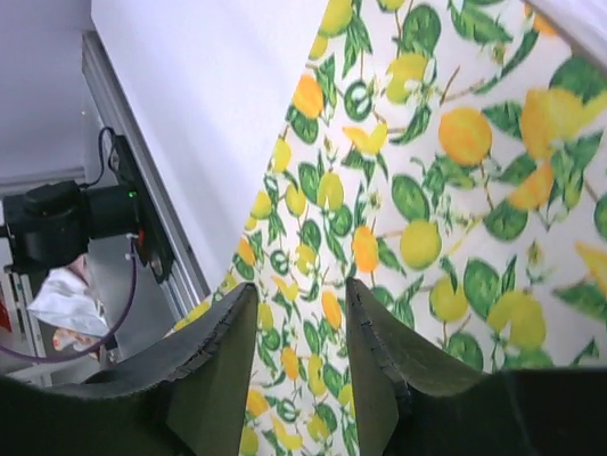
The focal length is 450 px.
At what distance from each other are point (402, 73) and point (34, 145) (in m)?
0.796

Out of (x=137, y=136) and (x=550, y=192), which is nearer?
(x=550, y=192)

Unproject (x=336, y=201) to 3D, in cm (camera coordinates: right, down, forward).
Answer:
(1.8, -1.4, 24.3)

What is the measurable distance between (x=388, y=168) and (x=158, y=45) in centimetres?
32.6

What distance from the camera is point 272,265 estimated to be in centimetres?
31.6

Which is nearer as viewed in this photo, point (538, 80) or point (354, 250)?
point (538, 80)

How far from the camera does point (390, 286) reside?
218mm

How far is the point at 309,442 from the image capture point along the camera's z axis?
1.043 ft

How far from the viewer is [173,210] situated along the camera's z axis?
20.42 inches

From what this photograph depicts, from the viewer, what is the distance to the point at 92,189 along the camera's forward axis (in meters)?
0.538

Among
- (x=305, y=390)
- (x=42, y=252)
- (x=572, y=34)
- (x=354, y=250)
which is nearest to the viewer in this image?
(x=572, y=34)

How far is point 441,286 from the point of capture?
0.192m

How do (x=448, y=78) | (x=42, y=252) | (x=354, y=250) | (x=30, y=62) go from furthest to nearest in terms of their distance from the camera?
(x=30, y=62), (x=42, y=252), (x=354, y=250), (x=448, y=78)

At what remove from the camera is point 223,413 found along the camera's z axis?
0.093 meters

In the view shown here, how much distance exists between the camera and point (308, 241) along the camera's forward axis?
0.273 metres

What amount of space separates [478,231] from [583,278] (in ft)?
0.133

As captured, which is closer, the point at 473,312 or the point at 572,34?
the point at 572,34

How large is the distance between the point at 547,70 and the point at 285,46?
0.158 meters

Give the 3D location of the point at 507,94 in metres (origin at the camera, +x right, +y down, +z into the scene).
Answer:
(0.070, -0.046, 0.152)

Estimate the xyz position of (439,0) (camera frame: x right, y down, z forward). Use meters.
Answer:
(0.051, -0.086, 0.169)

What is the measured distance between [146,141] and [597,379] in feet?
1.936

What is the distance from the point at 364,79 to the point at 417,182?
0.056 meters

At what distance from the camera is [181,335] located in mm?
98
